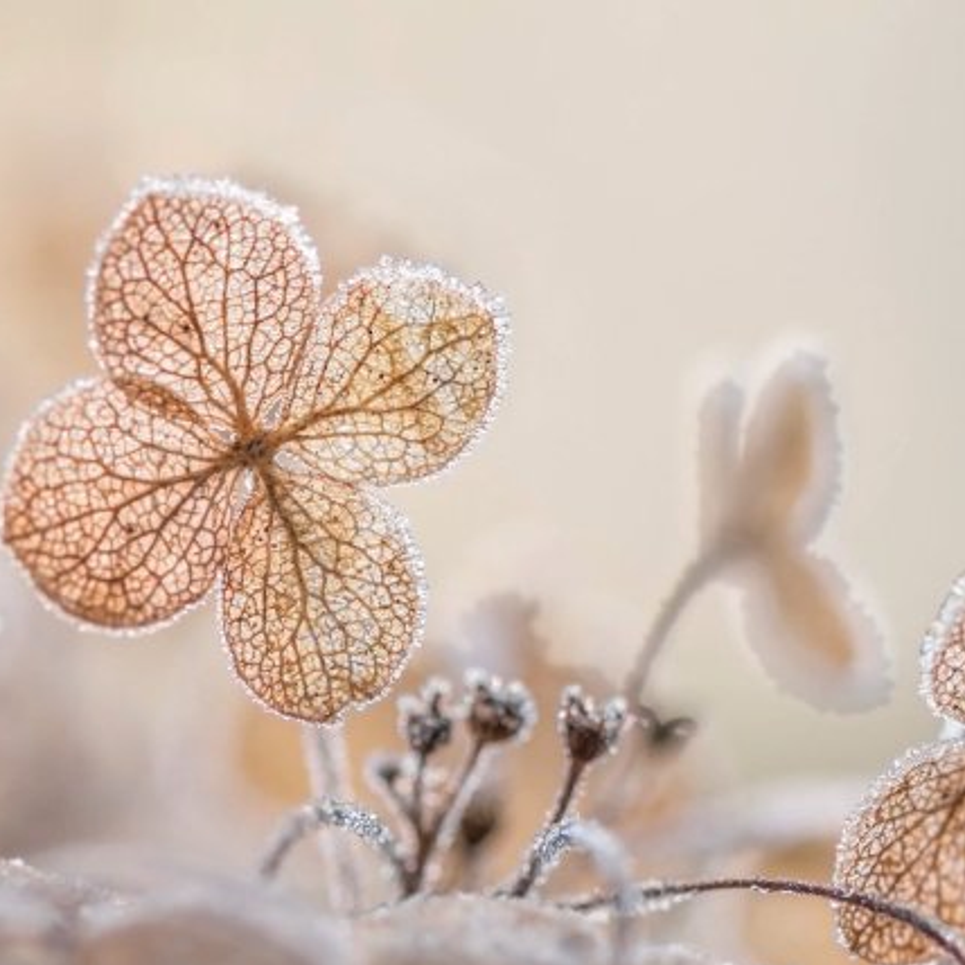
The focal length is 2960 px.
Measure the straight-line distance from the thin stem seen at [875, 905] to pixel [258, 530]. 3.7cm
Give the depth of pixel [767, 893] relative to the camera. 19.6cm
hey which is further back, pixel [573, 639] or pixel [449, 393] pixel [573, 639]
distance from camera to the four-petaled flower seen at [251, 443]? 15.3cm
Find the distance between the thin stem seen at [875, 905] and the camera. 14.9cm
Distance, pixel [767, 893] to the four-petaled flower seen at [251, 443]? 6.1cm
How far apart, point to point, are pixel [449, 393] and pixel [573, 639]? 5.1cm
